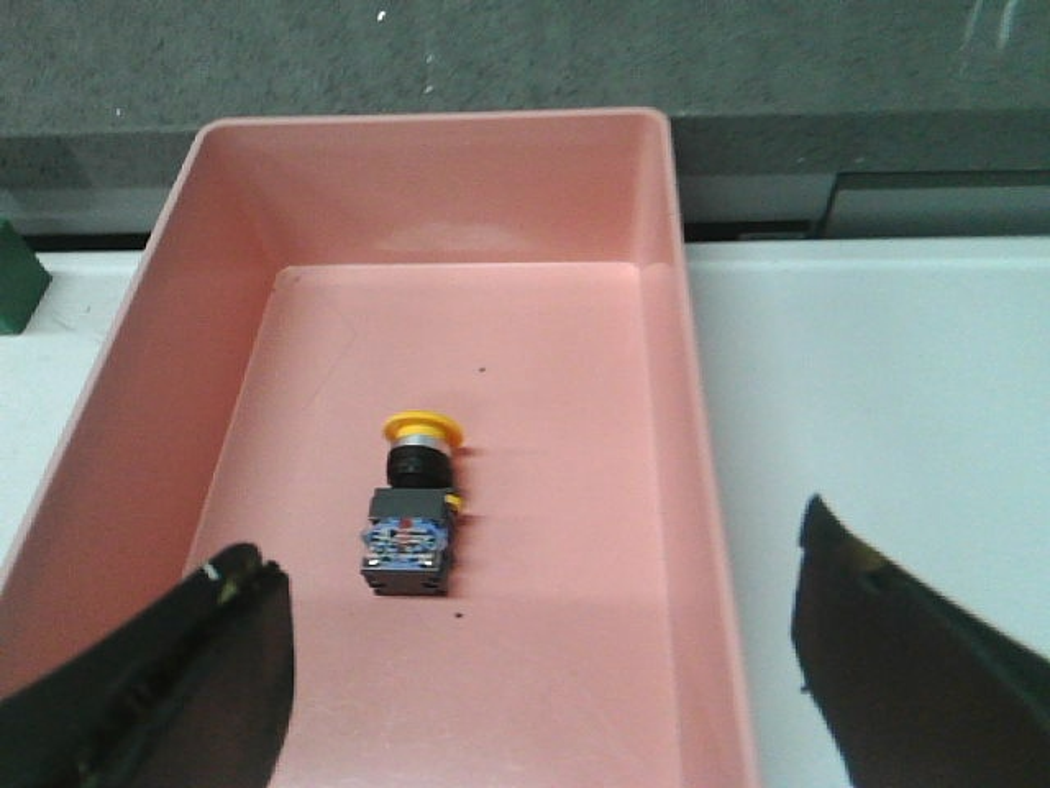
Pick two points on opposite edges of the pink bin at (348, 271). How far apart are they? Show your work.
Real span ~ 23.4 cm
Edge pixels: (63, 448), (707, 448)
Apparent span = 707 - 63 = 644 px
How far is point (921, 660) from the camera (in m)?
0.08
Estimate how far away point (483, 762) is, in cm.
31.5
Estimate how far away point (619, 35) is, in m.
0.46
